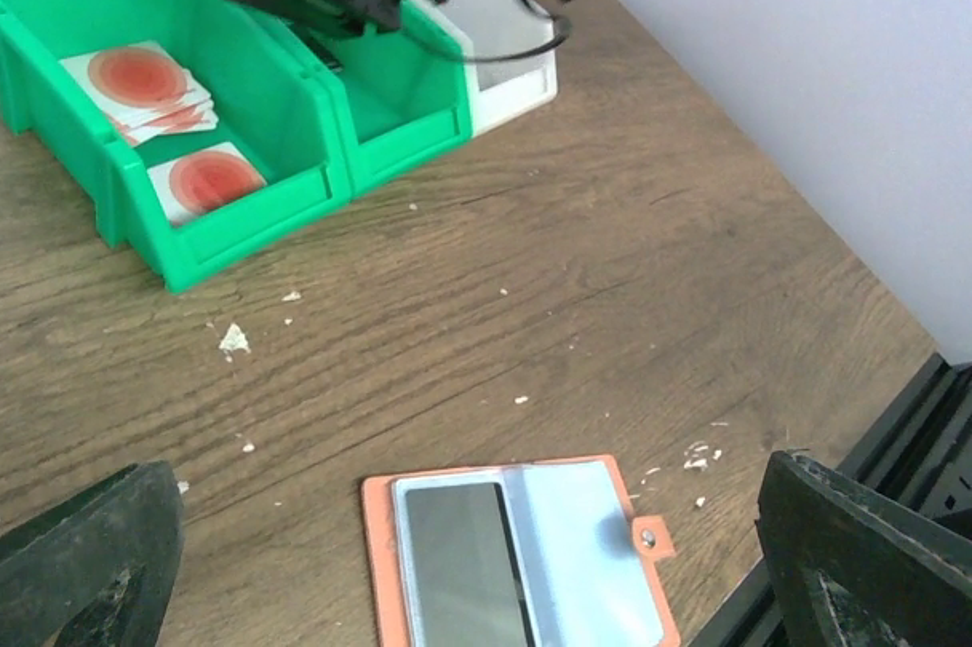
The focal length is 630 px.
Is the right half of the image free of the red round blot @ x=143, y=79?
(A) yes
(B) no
(A) yes
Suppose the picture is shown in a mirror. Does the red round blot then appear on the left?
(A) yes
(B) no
(B) no
